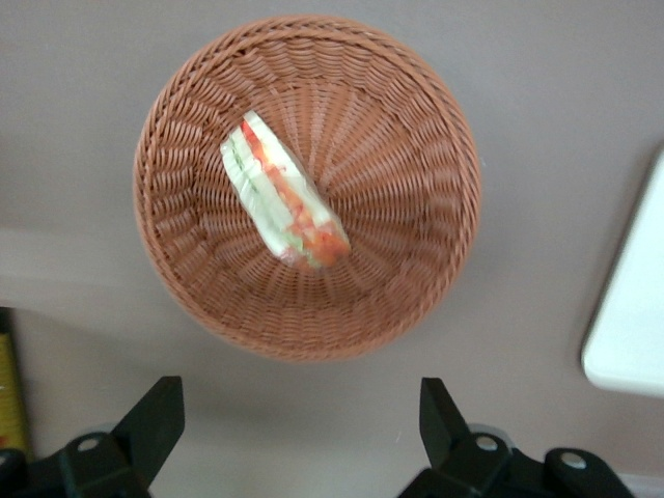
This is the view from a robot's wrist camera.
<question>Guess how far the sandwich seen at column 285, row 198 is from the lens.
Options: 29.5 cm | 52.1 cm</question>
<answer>29.5 cm</answer>
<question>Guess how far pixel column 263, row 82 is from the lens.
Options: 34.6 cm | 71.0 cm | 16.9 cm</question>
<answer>34.6 cm</answer>
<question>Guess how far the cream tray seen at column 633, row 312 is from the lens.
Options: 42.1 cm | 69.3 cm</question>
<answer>42.1 cm</answer>
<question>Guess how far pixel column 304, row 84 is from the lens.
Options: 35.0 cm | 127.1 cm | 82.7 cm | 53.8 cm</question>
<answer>35.0 cm</answer>
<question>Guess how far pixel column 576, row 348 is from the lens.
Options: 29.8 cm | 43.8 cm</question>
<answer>43.8 cm</answer>
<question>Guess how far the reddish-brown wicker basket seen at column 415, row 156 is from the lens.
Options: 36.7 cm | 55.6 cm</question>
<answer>36.7 cm</answer>
